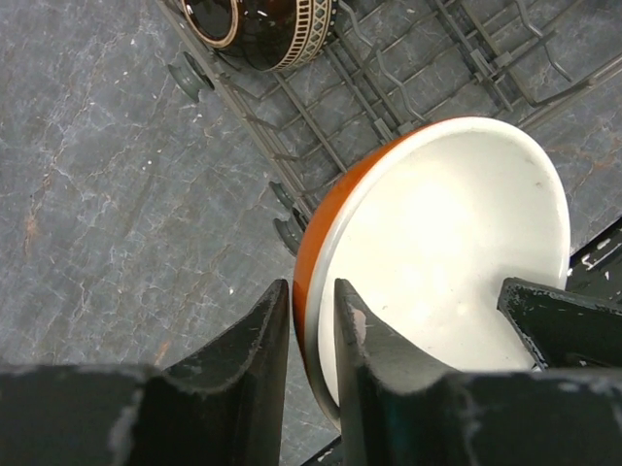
which of the point at (305, 388) and the point at (277, 69) does the camera see from farther away
point at (305, 388)
depth from camera for the point at (591, 198)
[centimetres] Number only.
31.5
For this image, determine the depth of the point at (563, 333). [centimetres] Number only.
15.7
Need depth of the point at (453, 350) from the camera. [centimetres] Number only.
18.3
